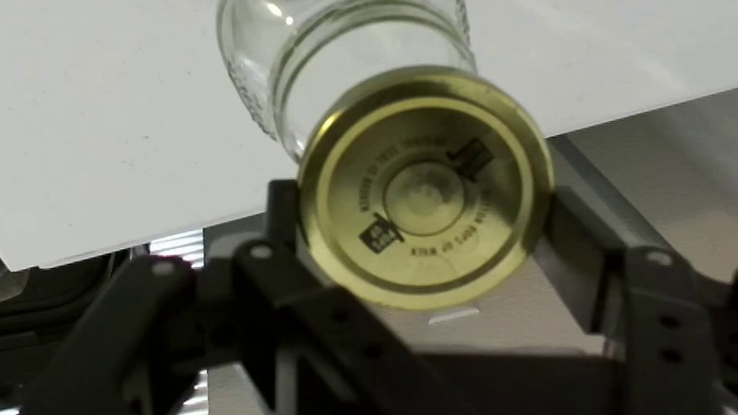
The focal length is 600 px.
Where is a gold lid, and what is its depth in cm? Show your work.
Pixel: (425, 170)
Edges: (302, 156), (543, 219)
Apparent span = sqrt((543 - 302)^2 + (219 - 156)^2) = 249 px
True span ≈ 6.3 cm
Depth = focal length * true span / apparent span = 600 * 6.3 / 249 = 15.2 cm
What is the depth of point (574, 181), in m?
0.606
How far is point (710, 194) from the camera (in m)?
0.896
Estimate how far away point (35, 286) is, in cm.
68.4
